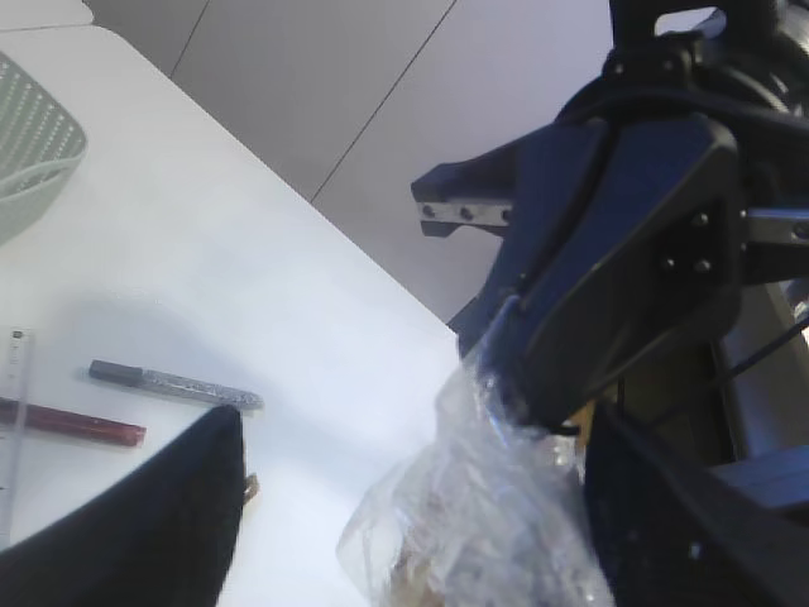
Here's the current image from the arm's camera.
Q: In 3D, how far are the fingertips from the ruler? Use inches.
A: 15.6
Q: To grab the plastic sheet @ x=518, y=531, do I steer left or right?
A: right
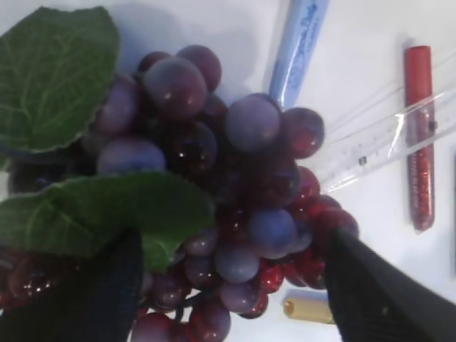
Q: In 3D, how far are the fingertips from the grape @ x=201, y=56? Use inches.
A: 2.7
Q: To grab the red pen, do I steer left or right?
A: right
